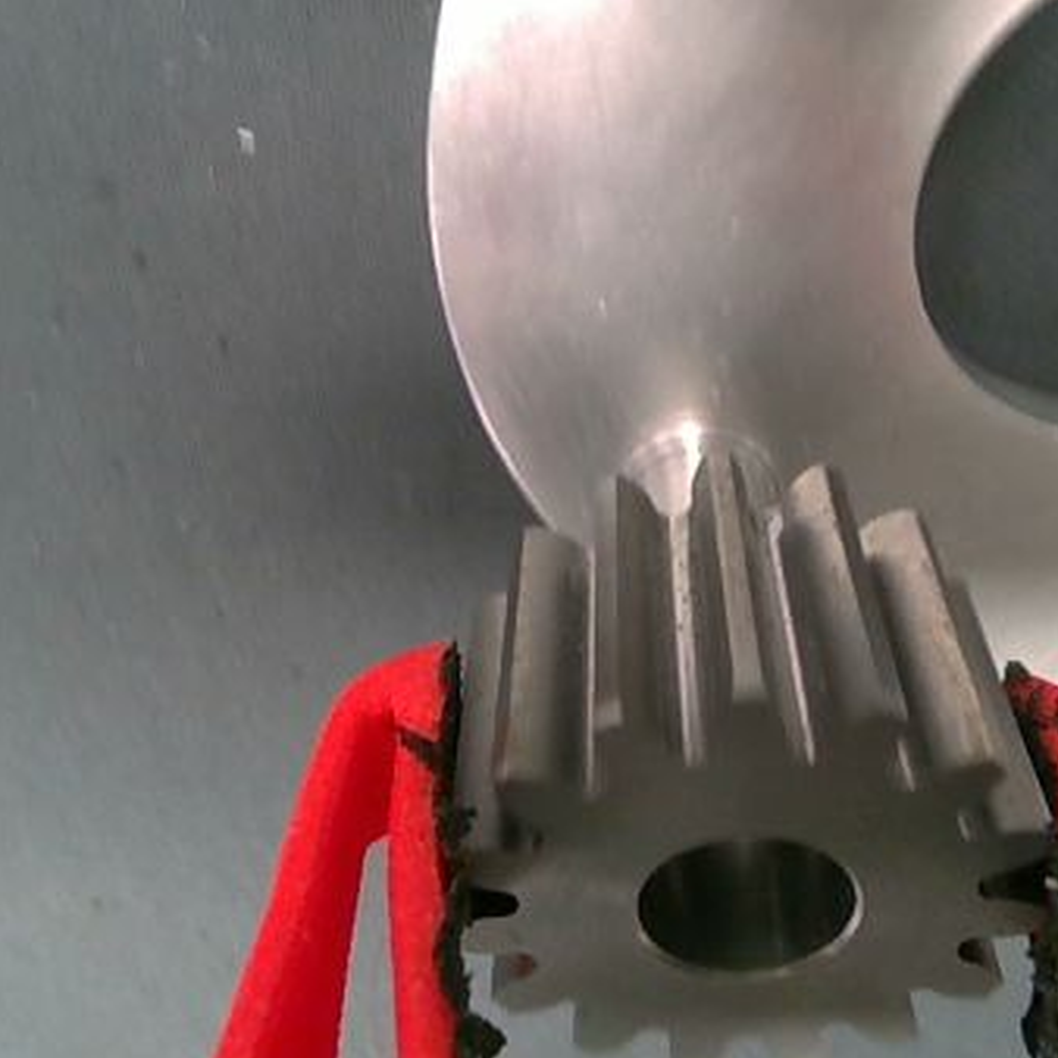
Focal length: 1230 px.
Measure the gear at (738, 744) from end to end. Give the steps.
Real size ≈ 4.4 cm
Endpoints: (699, 467), (782, 1052)
Size in the image = √((782 - 699)² + (1052 - 467)²) = 591 px
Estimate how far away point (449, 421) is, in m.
0.13
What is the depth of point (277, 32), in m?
0.11
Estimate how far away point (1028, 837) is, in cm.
7.8
